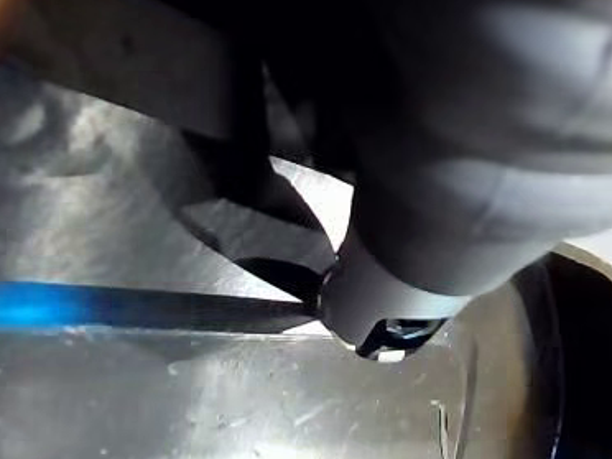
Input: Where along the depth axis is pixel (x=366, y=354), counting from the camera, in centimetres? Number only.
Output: 10.6
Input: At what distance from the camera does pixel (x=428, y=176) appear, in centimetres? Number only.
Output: 6.4
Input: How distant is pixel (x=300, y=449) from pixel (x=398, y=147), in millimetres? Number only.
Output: 86
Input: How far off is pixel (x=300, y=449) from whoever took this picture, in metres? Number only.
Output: 0.120
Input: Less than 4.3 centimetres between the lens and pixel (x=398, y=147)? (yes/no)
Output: No.
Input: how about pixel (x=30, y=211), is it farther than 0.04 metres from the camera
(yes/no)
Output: Yes.
